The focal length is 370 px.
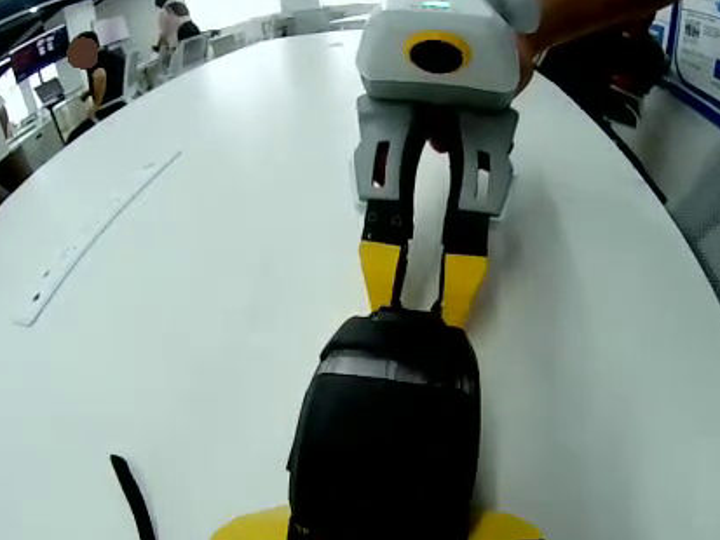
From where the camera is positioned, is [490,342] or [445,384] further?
[490,342]

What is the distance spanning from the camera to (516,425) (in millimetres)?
148

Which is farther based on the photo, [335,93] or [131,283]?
[335,93]

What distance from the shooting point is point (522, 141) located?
377 millimetres

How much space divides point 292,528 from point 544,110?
23.14 inches

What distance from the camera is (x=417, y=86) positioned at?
161mm

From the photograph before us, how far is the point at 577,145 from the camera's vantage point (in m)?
0.381

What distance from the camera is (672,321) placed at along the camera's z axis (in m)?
0.181

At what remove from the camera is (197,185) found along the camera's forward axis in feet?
1.151

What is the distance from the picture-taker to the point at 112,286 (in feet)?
0.822

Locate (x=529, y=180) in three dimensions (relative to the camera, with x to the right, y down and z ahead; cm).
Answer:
(15.2, -8.7, 31.0)

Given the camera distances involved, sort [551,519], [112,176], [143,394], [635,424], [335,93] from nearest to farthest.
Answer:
[551,519] < [635,424] < [143,394] < [112,176] < [335,93]

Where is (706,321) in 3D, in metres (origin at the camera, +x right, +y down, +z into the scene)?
(0.246, 0.025, 0.177)

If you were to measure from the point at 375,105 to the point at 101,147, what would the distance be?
0.674 m

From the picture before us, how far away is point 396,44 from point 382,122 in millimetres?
55

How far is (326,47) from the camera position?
3.311ft

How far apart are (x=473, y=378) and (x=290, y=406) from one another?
11.5cm

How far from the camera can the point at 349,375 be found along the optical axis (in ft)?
0.251

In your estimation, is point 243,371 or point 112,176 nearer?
point 243,371

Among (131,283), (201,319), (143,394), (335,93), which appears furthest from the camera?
(335,93)

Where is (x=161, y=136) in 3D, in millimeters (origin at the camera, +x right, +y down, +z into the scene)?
(-324, -227, 518)

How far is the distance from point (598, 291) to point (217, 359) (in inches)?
9.33

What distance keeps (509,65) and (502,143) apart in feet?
0.166
